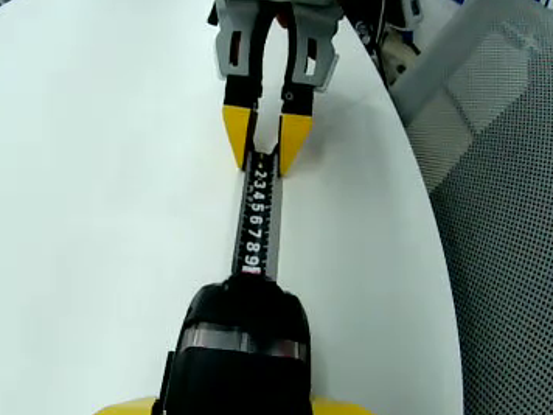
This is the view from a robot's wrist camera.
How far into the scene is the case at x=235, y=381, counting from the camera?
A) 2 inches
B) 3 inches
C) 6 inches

B) 3 inches

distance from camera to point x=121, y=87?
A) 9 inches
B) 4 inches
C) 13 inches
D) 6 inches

C) 13 inches

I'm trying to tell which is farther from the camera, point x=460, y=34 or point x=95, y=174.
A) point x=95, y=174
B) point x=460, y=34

B) point x=460, y=34

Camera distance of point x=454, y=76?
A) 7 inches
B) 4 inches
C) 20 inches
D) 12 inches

D) 12 inches

